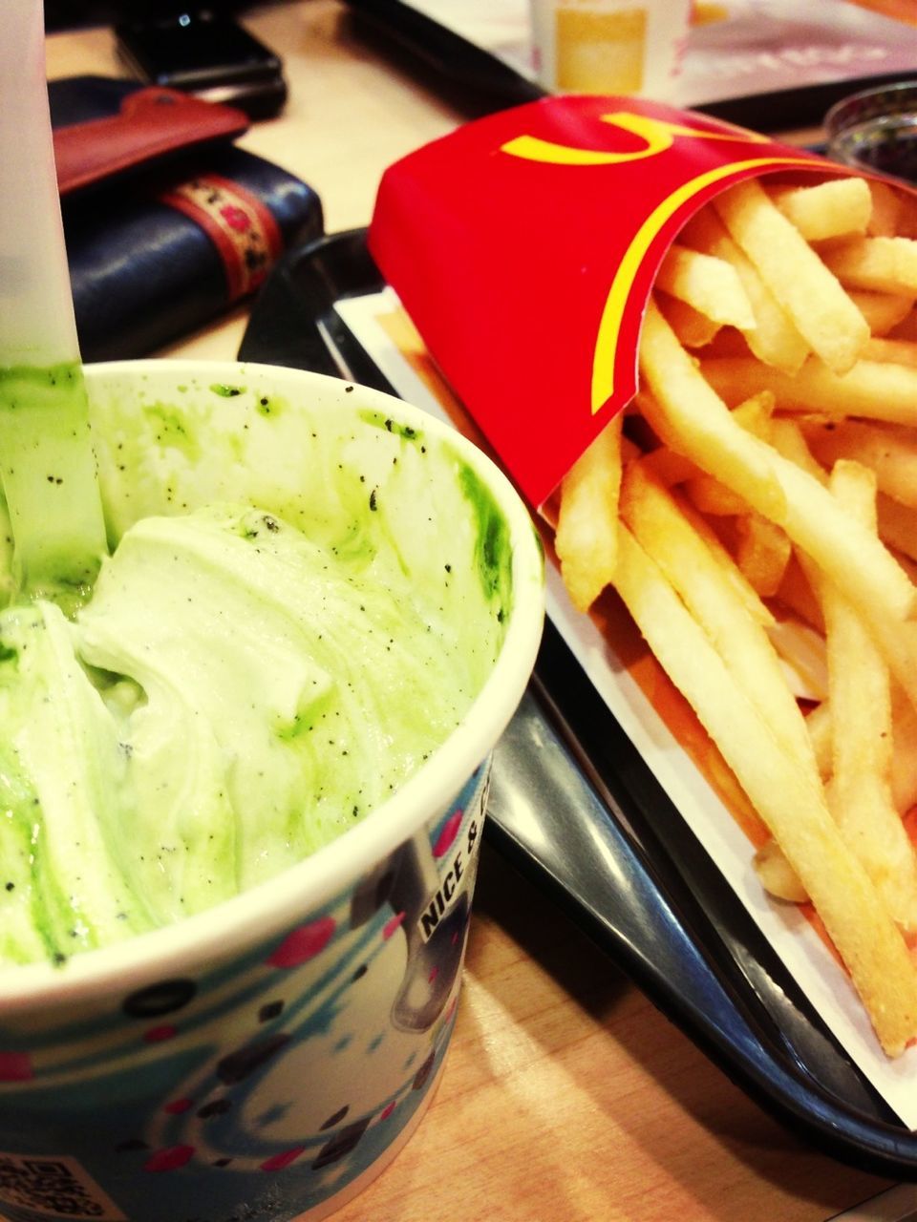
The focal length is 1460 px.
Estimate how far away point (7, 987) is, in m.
0.221
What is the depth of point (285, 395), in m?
0.301
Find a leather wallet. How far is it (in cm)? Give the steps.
Pixel: (162, 212)
Endpoints: (118, 79), (202, 324)
Span in the image = √((202 − 118)² + (324 − 79)²) = 259 px
Actual span ≈ 8.5 cm
Depth = focal length × actual span / span in the image = 1460 × 8.5 / 259 = 47.9 cm
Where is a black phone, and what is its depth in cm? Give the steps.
Pixel: (205, 60)
Endpoints: (115, 30), (285, 87)
Span in the image = √((285 − 115)² + (87 − 30)²) = 179 px
Actual span ≈ 8.1 cm
Depth = focal length × actual span / span in the image = 1460 × 8.1 / 179 = 66.1 cm
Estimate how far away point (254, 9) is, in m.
0.796
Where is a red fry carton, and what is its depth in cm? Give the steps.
Pixel: (549, 257)
Endpoints: (458, 392), (655, 103)
Span in the image = √((655 − 458)² + (392 − 103)²) = 350 px
Actual span ≈ 9.3 cm
Depth = focal length × actual span / span in the image = 1460 × 9.3 / 350 = 38.8 cm
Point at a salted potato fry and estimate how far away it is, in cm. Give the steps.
Pixel: (716, 606)
Endpoints: (629, 467), (817, 772)
Span in the image = √((817 − 629)² + (772 − 467)²) = 358 px
Actual span ≈ 8.1 cm
Depth = focal length × actual span / span in the image = 1460 × 8.1 / 358 = 33.0 cm
